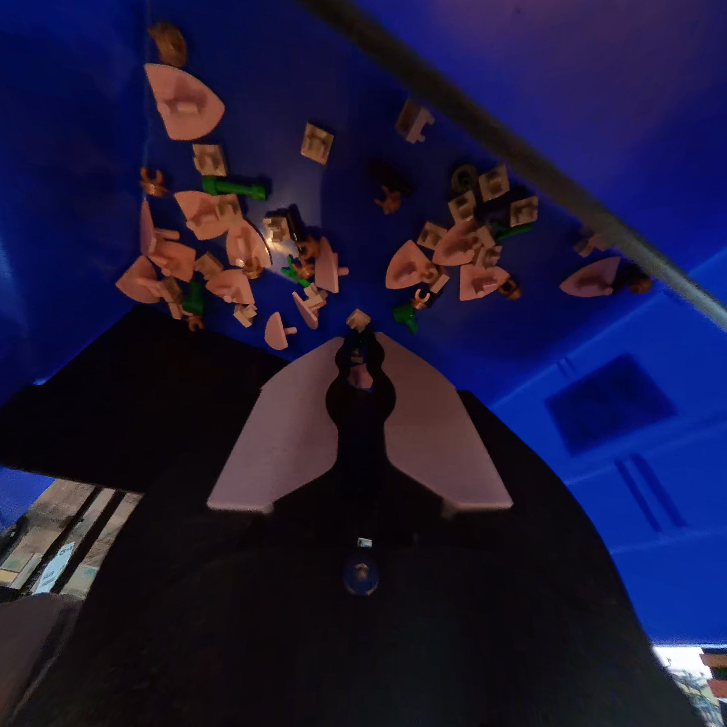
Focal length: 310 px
- The point at 692,353 vs the point at 602,28, which is nearer the lens? Answer in a sentence.
- Between the point at 692,353 and the point at 602,28, the one more in the foreground is the point at 602,28.
- which is deeper the point at 228,291 or the point at 276,408
Answer in a sentence.
- In this photo, of the point at 228,291 and the point at 276,408, the more distant one is the point at 228,291.
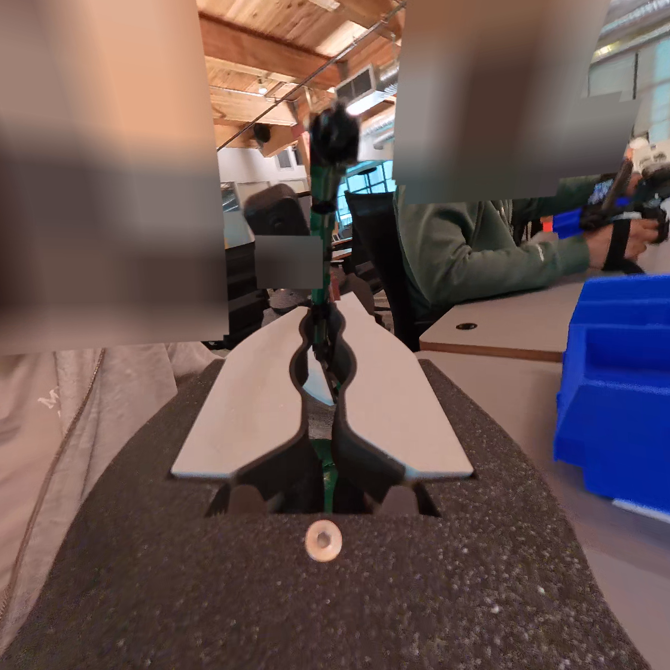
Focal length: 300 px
- The point at 161,473 vs the point at 627,59, which is nearer the lens? Answer in a sentence.
- Between the point at 161,473 and the point at 627,59, the one more in the foreground is the point at 161,473.
- which is deeper the point at 42,667 or the point at 653,43
Answer in a sentence.
- In this photo, of the point at 42,667 and the point at 653,43, the more distant one is the point at 653,43.
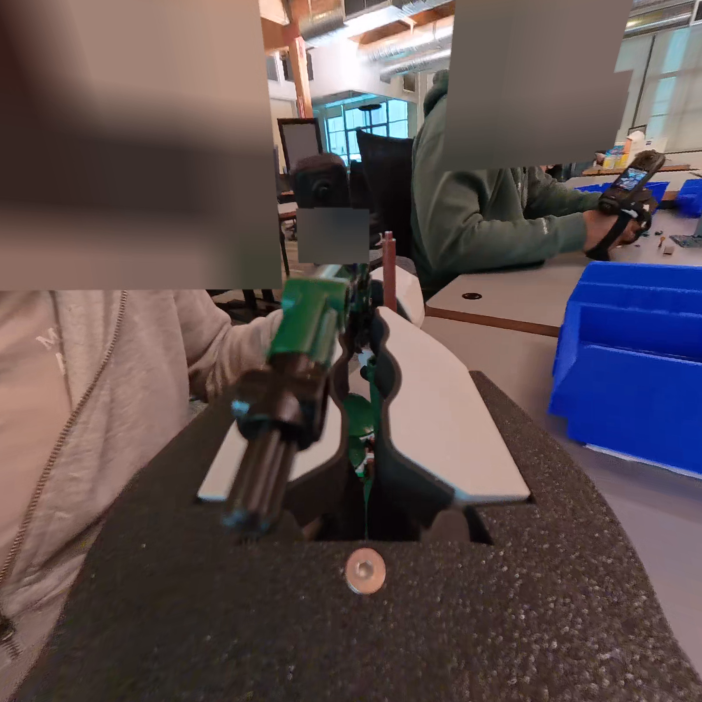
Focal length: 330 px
- The point at 653,559 vs the point at 182,381, which is nearer the lens? Answer in a sentence.
- Between the point at 653,559 and the point at 182,381, the one more in the foreground is the point at 653,559.
- which is deeper the point at 673,180 or the point at 76,512
Answer in a sentence.
- In this photo, of the point at 673,180 and the point at 76,512, the more distant one is the point at 673,180.
